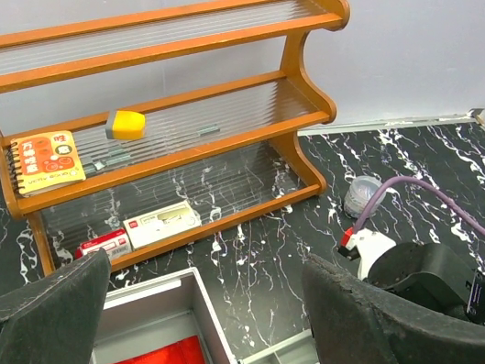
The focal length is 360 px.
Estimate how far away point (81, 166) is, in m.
0.466
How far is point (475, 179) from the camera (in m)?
0.721
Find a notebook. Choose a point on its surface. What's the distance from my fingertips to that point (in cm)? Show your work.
Where the fingertips would meet: at (203, 261), depth: about 14.9 cm
Notebook: at (46, 162), depth: about 46.2 cm
Forward = object depth - fingertip depth = 46.2 - 14.9 = 31.3 cm
Right of the fingertips: about -20.7 cm
Down from the fingertips: about -8.7 cm
Straight-line distance = sqrt(forward^2 + right^2 + down^2) = sqrt(31.3^2 + (-20.7)^2 + (-8.7)^2) = 38.5 cm
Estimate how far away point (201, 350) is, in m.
0.465
